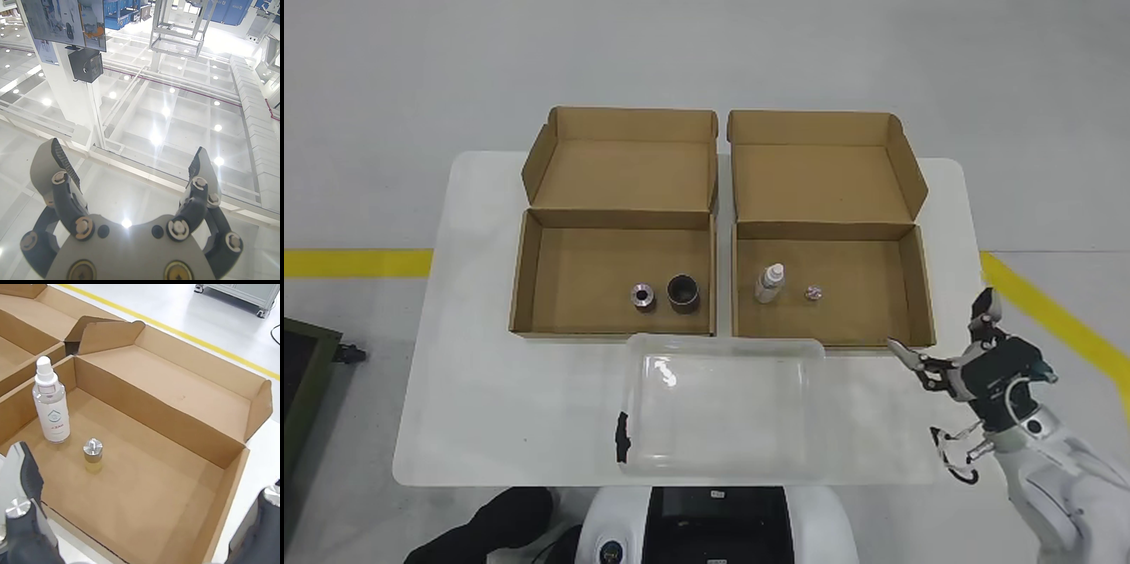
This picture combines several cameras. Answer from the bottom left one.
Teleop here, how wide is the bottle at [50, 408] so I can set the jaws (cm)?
It's about 3.9 cm across.
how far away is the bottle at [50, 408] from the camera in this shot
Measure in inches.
Roughly 11.9 in.
